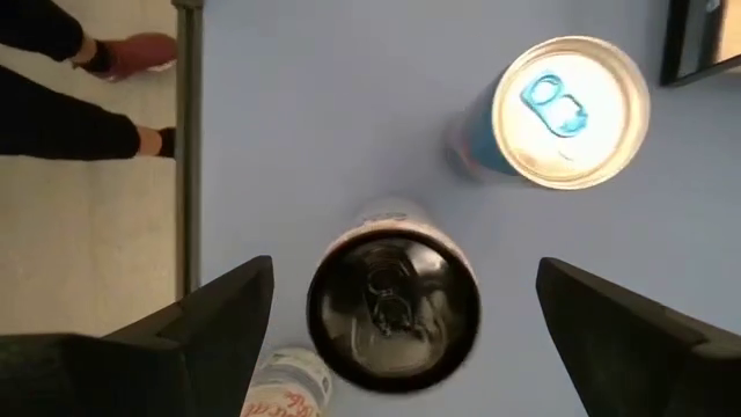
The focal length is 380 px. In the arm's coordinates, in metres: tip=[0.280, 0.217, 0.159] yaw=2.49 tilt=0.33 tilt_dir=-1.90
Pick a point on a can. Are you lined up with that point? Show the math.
Can: at (290, 393)
Going straight down, the gripper lands at: (410, 273)
Gap right in the image ≈ -0.071 m
Gap up in the image ≈ -0.097 m
Image right, in the arm's axes = (cos(yaw), sin(yaw)) = (cos(2.49), sin(2.49)) = (-0.795, 0.606)
Image up, in the arm's axes = (-sin(yaw), cos(yaw)) = (-0.606, -0.795)
Move = gap right × image right + gap up × image up = -0.071 × (-0.795, 0.606) + (-0.097) × (-0.606, -0.795) = (0.115, 0.034) m
Goal = tip + move = (0.280, 0.217) + (0.115, 0.034) = (0.395, 0.251) m
Length of the move = √(0.115² + 0.034²) = 0.120 m
Lined up (within 0.02 m)? 0.120 ≥ 0.02, so no
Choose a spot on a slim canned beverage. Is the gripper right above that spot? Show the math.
Slim canned beverage: at (551, 127)
Going straight down, the gripper lands at: (410, 273)
Gap right in the image ≈ 0.045 m
Gap up in the image ≈ 0.045 m
Image right, in the arm's axes = (cos(yaw), sin(yaw)) = (cos(2.49), sin(2.49)) = (-0.795, 0.606)
Image up, in the arm's axes = (-sin(yaw), cos(yaw)) = (-0.606, -0.795)
Move = gap right × image right + gap up × image up = 0.045 × (-0.795, 0.606) + 0.045 × (-0.606, -0.795) = (-0.063, -0.009) m
Goal = tip + move = (0.280, 0.217) + (-0.063, -0.009) = (0.217, 0.208) m
Length of the move = √((-0.063)² + (-0.009)²) = 0.064 m
Lined up (within 0.02 m)? 0.064 ≥ 0.02, so no
